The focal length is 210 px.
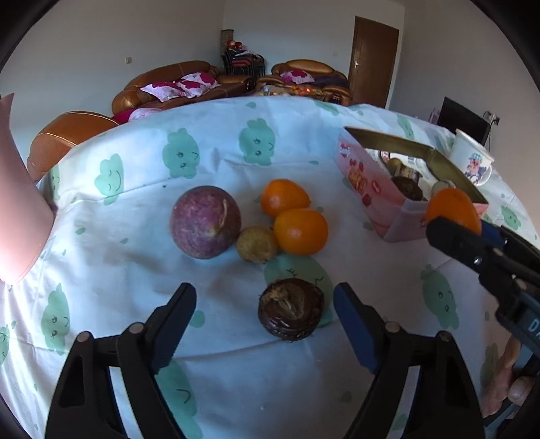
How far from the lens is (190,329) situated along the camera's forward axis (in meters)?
0.112

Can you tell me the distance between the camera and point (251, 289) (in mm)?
134

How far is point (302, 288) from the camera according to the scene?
0.370 ft

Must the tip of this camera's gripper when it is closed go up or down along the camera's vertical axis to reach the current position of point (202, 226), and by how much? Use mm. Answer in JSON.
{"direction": "up", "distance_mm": 38}

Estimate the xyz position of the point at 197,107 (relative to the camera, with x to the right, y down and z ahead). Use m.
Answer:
(-0.084, -0.157, 0.218)

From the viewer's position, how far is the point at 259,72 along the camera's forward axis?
3110 mm

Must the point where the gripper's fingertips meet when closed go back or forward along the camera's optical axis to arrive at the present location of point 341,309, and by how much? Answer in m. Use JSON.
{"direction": "back", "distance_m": 0.041}

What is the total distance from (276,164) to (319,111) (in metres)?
0.104

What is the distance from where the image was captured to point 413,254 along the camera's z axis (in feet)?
0.507

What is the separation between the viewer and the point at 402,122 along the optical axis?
27.7 centimetres

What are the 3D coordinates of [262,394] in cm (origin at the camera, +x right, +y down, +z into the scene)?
(-0.1, 9.1, 8.9)

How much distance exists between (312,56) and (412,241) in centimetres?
438.4

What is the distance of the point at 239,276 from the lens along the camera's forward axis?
0.140 m

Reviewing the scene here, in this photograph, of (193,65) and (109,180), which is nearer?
(109,180)

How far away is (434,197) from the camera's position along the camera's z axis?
0.094 metres

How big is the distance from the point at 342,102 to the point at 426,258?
336.9 centimetres

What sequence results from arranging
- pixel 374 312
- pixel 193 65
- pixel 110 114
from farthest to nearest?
pixel 193 65, pixel 110 114, pixel 374 312

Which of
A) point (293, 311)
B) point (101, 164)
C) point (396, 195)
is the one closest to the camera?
point (293, 311)

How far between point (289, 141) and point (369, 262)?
0.173 meters

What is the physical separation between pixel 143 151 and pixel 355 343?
0.261 meters

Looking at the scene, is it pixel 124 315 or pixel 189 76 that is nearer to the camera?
pixel 124 315

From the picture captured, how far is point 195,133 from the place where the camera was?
0.211m

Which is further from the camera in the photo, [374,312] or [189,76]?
[189,76]

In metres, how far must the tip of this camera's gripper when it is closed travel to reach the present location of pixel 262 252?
0.022

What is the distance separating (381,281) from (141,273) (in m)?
0.183

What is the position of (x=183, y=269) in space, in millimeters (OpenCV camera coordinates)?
(-59, 28, 140)

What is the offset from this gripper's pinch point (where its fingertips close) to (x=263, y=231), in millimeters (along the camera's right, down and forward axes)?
(0, -34, 9)
